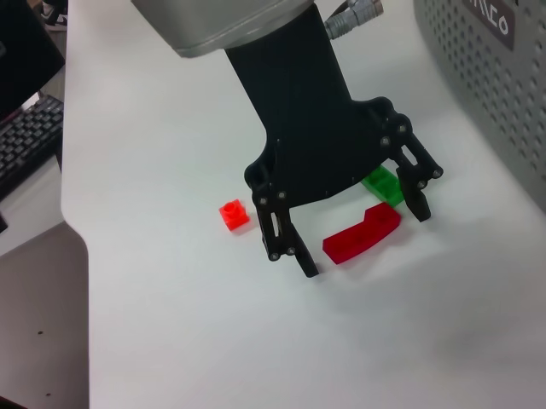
Operator: I want to know how far the dark red block is from the camera. In mm, please.
Robot: Along the camera's viewing axis, the dark red block is 312 millimetres out.
Operator: what is distance between the spot at pixel 264,162 and the spot at pixel 366,119
In mm, please.
Robot: The distance separating the spot at pixel 264,162 and the spot at pixel 366,119 is roughly 53 millimetres.
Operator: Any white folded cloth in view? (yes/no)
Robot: No.
